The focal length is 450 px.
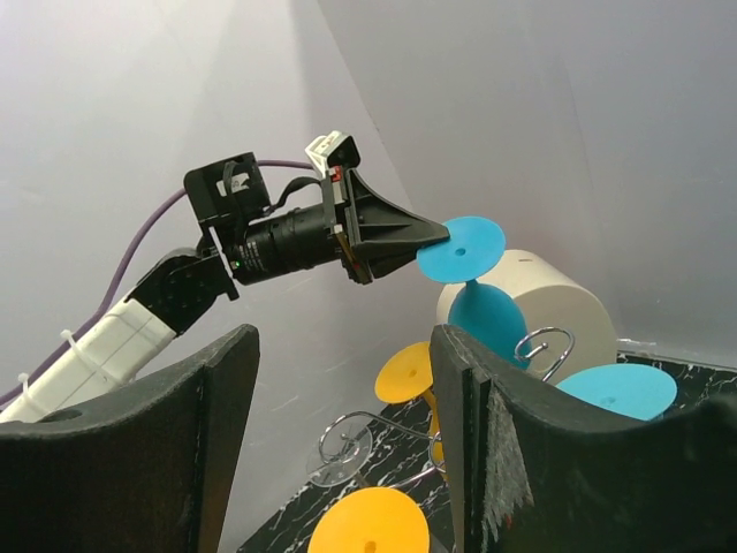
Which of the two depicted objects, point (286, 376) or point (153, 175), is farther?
point (286, 376)

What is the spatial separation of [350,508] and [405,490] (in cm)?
49.6

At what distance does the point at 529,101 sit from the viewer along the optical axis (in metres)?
0.70

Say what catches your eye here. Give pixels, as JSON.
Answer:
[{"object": "held glass", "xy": [484, 318]}]

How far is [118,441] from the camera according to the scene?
0.200 feet

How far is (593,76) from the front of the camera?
2.022 feet

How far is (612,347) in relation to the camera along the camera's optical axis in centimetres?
66.1

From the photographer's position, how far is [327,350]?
920 mm

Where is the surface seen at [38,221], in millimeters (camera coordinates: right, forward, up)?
(-482, 653, 86)

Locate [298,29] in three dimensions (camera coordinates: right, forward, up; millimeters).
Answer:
(-135, 861, 481)

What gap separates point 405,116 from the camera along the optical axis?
89.8cm

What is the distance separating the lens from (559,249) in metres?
0.81

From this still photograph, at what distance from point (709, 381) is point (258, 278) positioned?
2.169ft

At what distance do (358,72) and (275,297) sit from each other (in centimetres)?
48.6

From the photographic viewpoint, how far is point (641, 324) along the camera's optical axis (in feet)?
2.50

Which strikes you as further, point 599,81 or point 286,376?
point 286,376

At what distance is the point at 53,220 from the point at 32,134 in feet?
0.41

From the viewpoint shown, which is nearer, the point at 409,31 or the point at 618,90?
the point at 618,90
